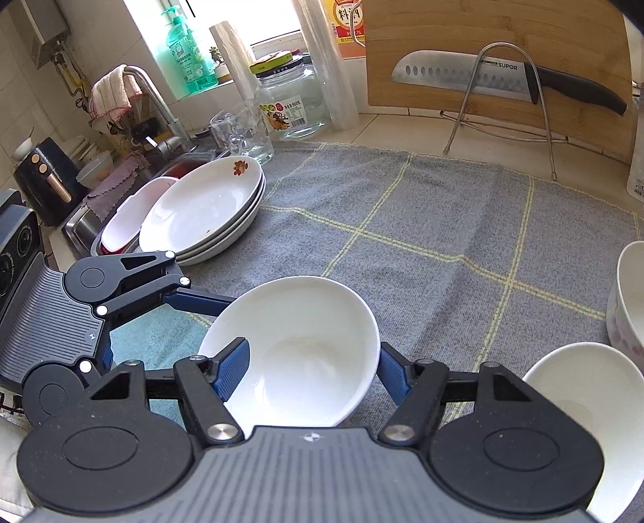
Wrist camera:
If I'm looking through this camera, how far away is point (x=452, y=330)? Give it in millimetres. 202 mm.
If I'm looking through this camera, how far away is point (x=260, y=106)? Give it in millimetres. 439 mm.
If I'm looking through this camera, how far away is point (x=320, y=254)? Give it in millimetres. 290 mm.
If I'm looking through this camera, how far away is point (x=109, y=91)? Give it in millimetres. 480 mm.
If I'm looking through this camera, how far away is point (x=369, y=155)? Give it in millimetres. 365 mm.
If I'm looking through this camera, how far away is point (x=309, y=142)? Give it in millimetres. 448 mm.
